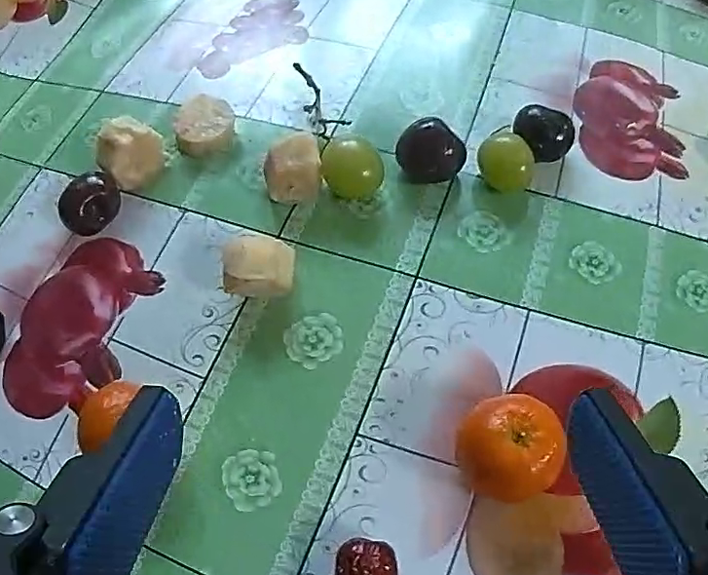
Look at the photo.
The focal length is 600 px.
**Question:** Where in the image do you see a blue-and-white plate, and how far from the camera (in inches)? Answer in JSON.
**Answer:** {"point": null, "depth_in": null}

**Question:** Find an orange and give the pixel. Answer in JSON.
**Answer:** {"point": [512, 446]}

